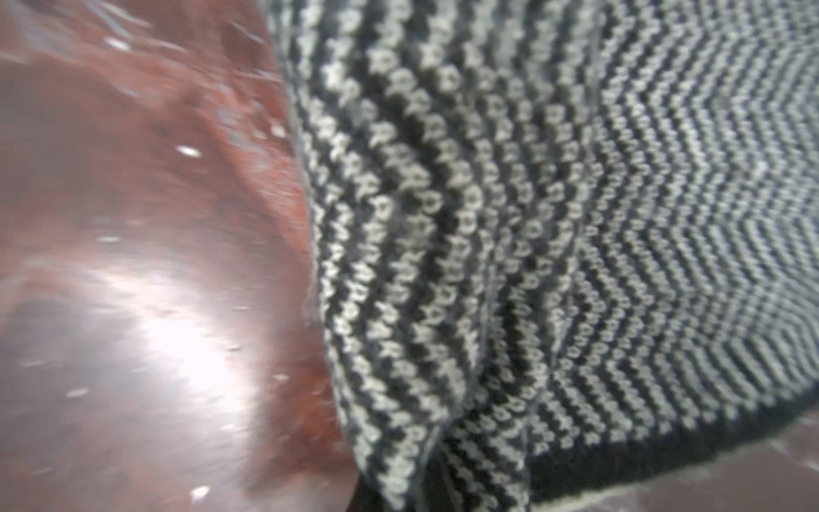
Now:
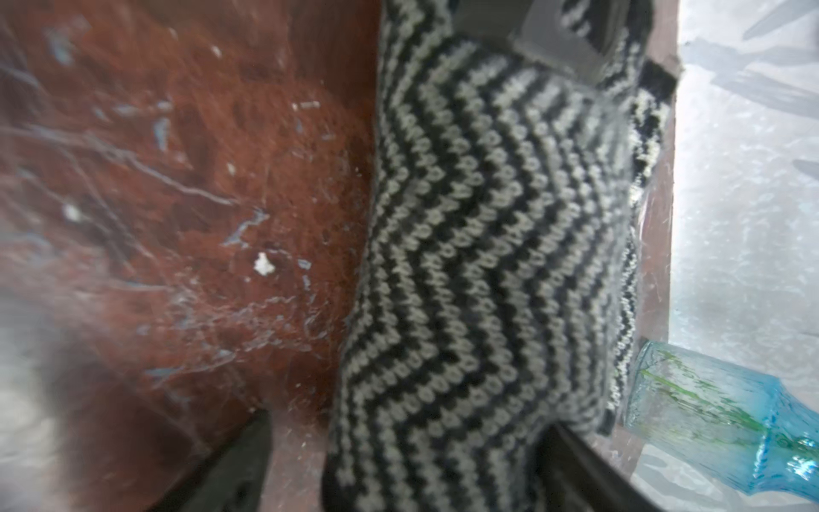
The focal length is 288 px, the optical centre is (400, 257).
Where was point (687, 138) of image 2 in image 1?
out of view
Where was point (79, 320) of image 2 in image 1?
[281, 211]
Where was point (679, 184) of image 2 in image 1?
out of view
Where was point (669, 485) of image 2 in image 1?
out of view
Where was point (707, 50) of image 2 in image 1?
out of view
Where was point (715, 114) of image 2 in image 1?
out of view
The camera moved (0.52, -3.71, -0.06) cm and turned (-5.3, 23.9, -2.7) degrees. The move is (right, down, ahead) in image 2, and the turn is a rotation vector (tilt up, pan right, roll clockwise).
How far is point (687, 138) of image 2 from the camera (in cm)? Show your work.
In image 1: out of view, so can't triangulate
Depth by eye ~ 34.6 cm
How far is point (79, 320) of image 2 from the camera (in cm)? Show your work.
In image 1: (281, 211)
Lens distortion: small
Without the rotation = (281, 211) rotated by (5.3, -23.9, 2.7) degrees = (96, 151)
Parallax in y = 151 - 320 = -169 px
Pixels from centre = 151 - 257 = -106 px
Depth = (focal length * move down - pixels from centre * move ahead) / parallax = (288 * (-3.71) - (-106) * (-0.06)) / (-169) = (-1068.48 - 6.36) / (-169) = -1074.84 / (-169) = 6.4 cm
